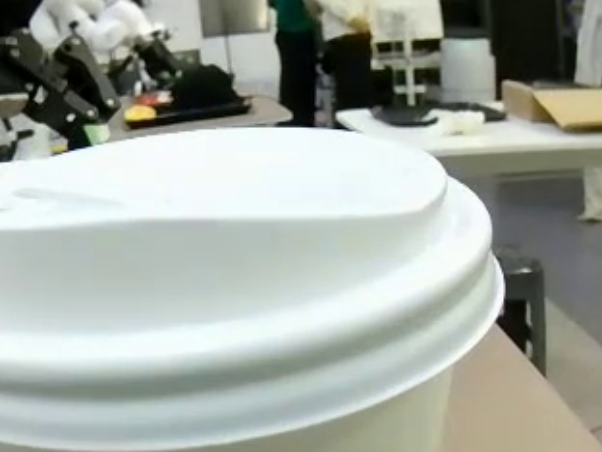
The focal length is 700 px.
**What's the distance to pixel [562, 439] from the camera position?
a. 0.5 metres
b. 0.9 metres**
a. 0.5 metres

**Pixel [232, 22] is further than pixel [222, 80] by how much?
a. 4.2 metres
b. 1.5 metres
c. 2.5 metres
d. 0.9 metres**
a. 4.2 metres

**Which is nearer to the camera, would you say: pixel [460, 377] or pixel [518, 28]?
a. pixel [460, 377]
b. pixel [518, 28]**
a. pixel [460, 377]

**Estimate the camera's range to pixel [491, 366].
a. 0.2 metres
b. 1.1 metres
c. 0.4 metres
d. 0.6 metres**
d. 0.6 metres

**What is the depth value of pixel [510, 114]?
a. 1.9 metres
b. 1.0 metres
c. 1.4 metres**
a. 1.9 metres

**How far off is pixel [460, 377] from pixel [510, 114]?
a. 0.7 metres
b. 1.5 metres**
b. 1.5 metres

